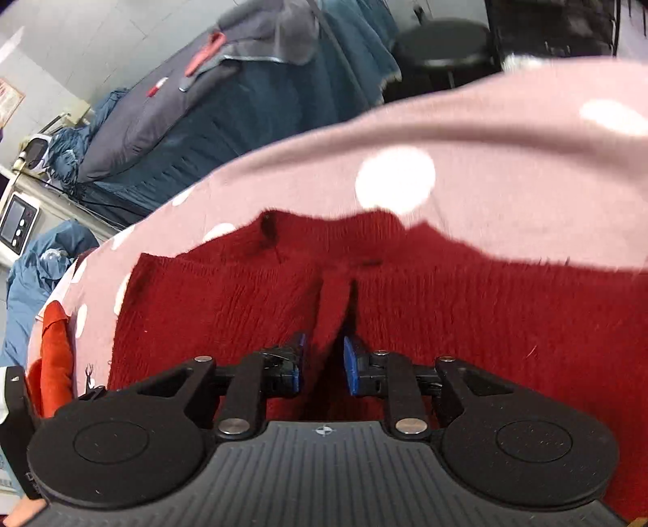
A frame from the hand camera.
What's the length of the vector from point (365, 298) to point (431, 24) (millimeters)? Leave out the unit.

995

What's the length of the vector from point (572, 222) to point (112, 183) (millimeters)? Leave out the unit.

1497

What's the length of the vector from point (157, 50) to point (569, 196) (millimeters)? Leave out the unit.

1790

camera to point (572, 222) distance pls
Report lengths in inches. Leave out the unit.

5.3

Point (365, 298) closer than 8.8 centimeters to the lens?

no

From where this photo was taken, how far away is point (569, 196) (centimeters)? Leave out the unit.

13.8

